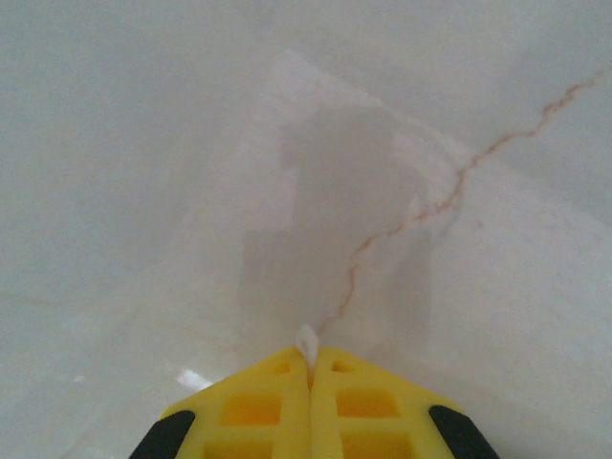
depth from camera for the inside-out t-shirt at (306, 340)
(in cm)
9.5
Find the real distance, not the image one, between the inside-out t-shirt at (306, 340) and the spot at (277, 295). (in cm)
1.5
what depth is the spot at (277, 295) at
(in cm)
10.3
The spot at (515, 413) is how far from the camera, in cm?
10.5
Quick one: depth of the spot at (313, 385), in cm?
7.2
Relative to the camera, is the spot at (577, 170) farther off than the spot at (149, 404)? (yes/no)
no
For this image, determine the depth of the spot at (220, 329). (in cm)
10.7
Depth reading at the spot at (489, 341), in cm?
10.1
